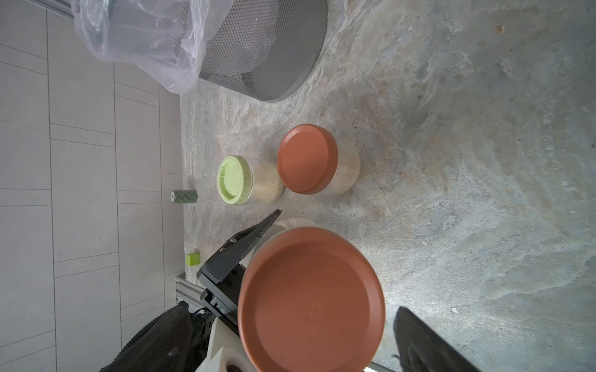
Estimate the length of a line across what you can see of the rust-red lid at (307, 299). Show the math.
Actual span ~ 7.8 cm
Edge pixels: (239, 299), (383, 299)
Span in pixels = 383 - 239 = 144 px
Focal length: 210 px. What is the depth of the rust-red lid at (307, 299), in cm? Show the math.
Depth = focal length * actual span / span in pixels = 210 * 7.8 / 144 = 11.4 cm
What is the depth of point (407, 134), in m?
0.287
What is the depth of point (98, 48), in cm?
22.6
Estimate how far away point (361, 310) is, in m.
0.115
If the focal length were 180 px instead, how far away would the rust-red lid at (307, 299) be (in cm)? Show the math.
Depth = focal length * actual span / span in pixels = 180 * 7.8 / 144 = 9.8 cm
